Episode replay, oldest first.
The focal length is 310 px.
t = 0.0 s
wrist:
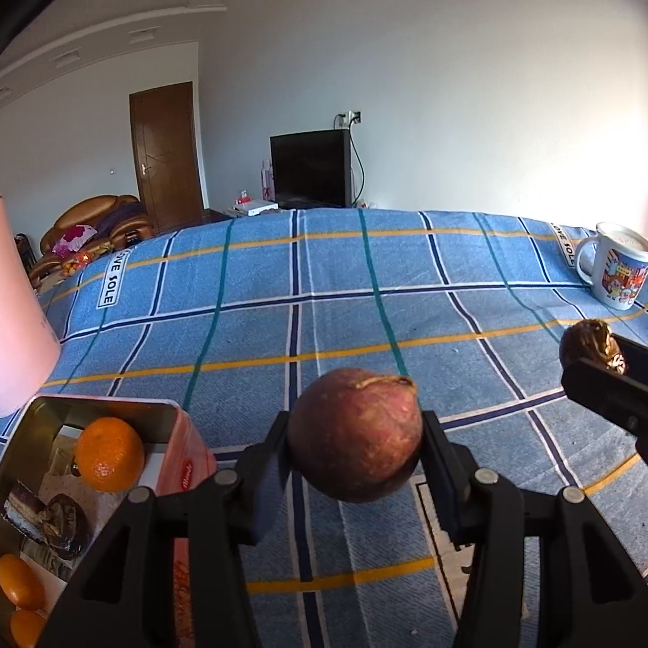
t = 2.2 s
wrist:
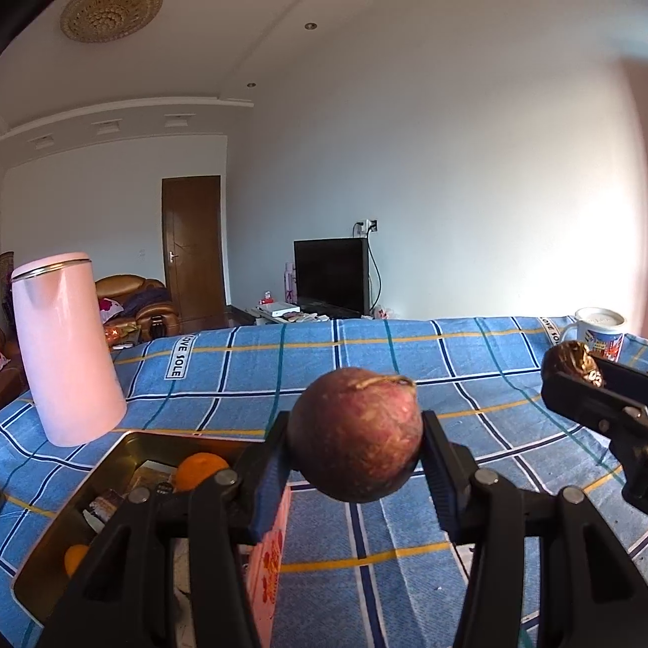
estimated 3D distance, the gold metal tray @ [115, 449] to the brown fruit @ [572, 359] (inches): 12.6
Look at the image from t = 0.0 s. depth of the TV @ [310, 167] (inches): 59.6
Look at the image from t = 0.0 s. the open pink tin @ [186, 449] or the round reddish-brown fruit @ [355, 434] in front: round reddish-brown fruit
